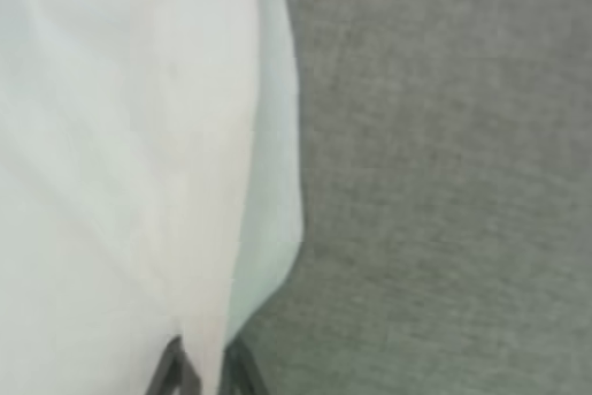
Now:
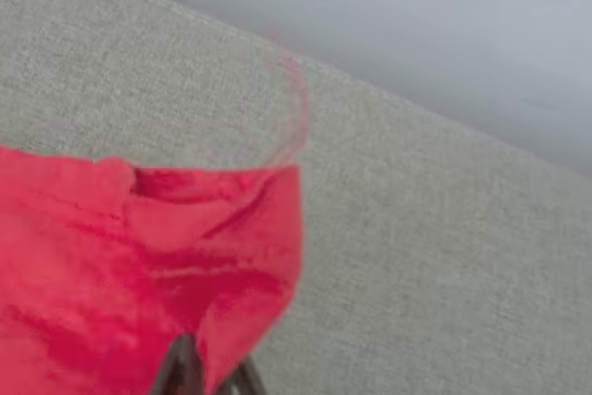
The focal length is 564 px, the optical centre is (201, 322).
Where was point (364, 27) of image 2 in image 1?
out of view
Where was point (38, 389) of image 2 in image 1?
out of view
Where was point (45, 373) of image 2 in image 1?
out of view
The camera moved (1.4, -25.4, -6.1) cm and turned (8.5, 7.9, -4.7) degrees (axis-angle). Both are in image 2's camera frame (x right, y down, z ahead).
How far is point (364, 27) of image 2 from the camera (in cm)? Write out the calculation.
In image 1: out of view, so can't triangulate
Estimated depth ≈ 35.2 cm
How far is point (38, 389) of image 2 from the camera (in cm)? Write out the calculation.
In image 1: out of view, so can't triangulate
Estimated depth ≈ 19.4 cm
